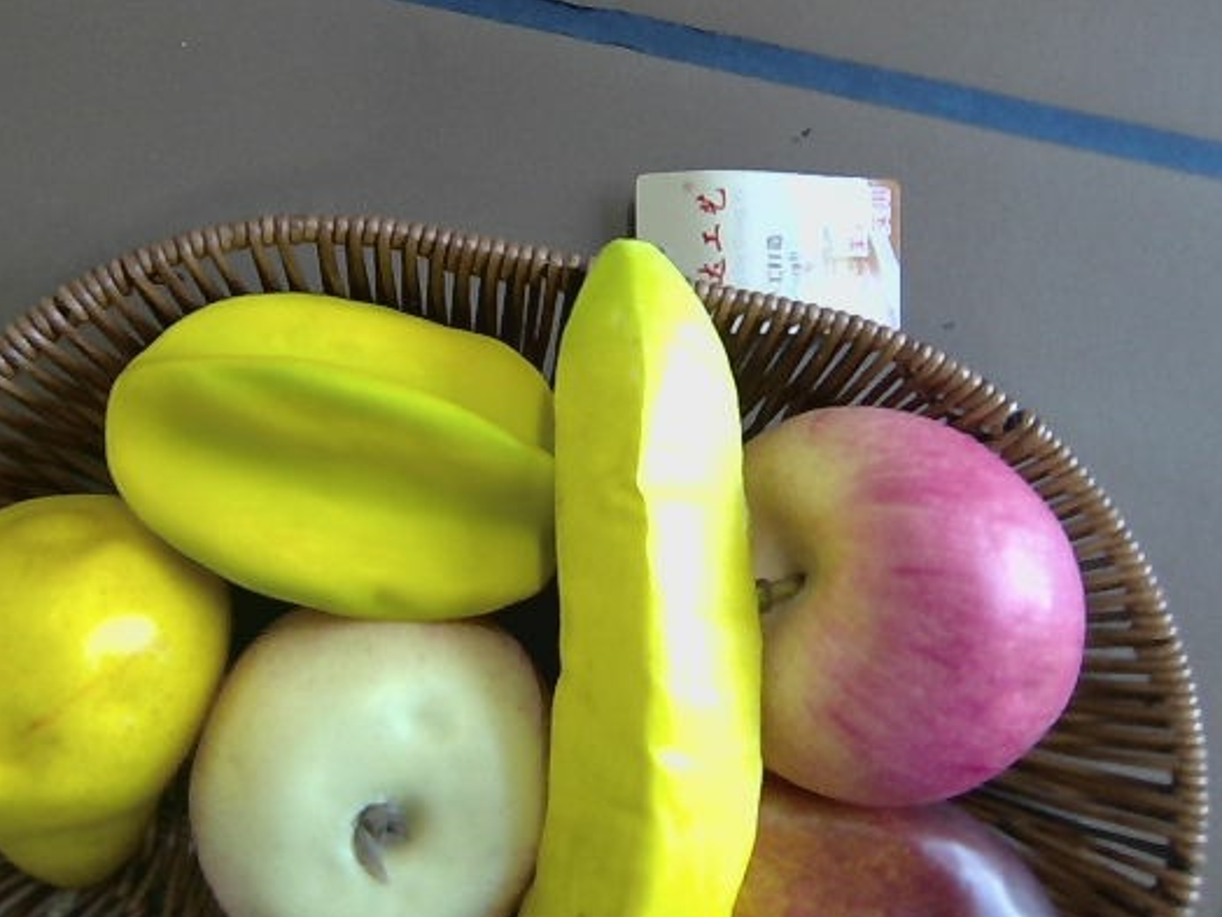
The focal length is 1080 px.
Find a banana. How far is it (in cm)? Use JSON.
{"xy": [654, 757], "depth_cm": 19.1}
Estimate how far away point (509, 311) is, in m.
0.250
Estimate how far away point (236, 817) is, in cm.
20.2
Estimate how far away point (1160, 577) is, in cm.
29.4
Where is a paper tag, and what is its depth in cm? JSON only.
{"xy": [815, 239], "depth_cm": 28.4}
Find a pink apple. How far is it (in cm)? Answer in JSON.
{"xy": [924, 612], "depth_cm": 19.9}
